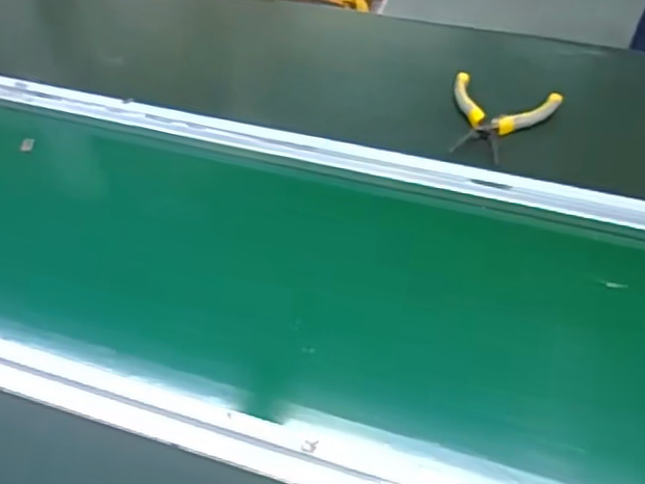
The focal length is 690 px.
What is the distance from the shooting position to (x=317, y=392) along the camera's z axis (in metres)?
1.251

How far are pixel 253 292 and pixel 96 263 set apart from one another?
0.974 ft

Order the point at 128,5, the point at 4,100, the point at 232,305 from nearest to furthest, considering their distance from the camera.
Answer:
the point at 4,100, the point at 128,5, the point at 232,305

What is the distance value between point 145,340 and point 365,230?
0.456m

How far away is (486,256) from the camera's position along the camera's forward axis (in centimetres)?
114.1

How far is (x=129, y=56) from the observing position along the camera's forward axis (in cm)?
120.4

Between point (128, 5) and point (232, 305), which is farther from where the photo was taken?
point (232, 305)

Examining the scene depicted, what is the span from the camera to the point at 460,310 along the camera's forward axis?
1.168 meters

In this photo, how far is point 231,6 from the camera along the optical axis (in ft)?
3.953

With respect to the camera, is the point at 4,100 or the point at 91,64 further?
the point at 91,64

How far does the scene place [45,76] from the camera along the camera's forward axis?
1172 millimetres

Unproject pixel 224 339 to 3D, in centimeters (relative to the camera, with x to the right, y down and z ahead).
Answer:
(-18.2, 18.1, 128.0)

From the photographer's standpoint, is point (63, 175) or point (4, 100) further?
point (63, 175)

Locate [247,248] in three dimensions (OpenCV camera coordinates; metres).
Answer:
(-0.139, 0.013, 1.275)

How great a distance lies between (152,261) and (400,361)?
1.611 feet

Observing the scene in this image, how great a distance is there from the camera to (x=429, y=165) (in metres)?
0.783

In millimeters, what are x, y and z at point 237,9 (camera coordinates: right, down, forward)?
(-150, -408, 1208)

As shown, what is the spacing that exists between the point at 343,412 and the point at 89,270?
532mm

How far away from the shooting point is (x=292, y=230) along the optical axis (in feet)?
4.137

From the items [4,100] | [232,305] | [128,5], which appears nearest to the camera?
[4,100]

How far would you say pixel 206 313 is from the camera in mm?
1281

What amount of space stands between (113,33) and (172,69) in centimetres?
11.6

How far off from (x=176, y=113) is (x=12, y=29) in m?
0.530
